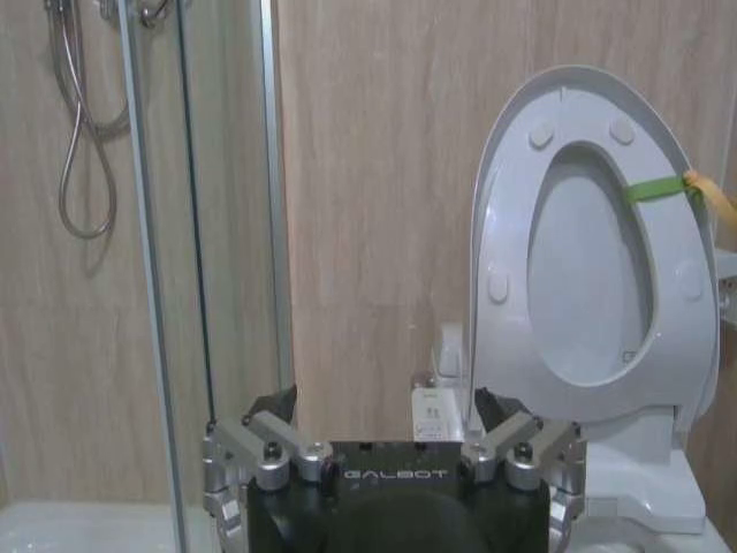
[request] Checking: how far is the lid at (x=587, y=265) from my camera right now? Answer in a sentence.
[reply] The lid at (x=587, y=265) sits 66.0 cm from the camera.
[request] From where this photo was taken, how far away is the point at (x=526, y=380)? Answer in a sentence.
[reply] The point at (x=526, y=380) lies at roughly 61.7 cm from the camera.
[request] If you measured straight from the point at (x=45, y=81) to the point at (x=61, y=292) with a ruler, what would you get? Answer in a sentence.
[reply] distance from the point at (x=45, y=81) to the point at (x=61, y=292) is roughly 42.9 cm
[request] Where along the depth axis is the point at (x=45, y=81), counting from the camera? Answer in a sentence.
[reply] The camera is separated from the point at (x=45, y=81) by 100.2 cm.
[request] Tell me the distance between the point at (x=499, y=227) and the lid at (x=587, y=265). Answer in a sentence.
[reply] The segment joining the point at (x=499, y=227) and the lid at (x=587, y=265) has a length of 17.9 cm.
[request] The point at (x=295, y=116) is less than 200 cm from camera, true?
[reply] Yes.
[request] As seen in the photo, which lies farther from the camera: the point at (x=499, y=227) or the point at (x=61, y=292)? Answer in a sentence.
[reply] Measured from the camera, the farther of the point at (x=499, y=227) and the point at (x=61, y=292) is the point at (x=61, y=292).
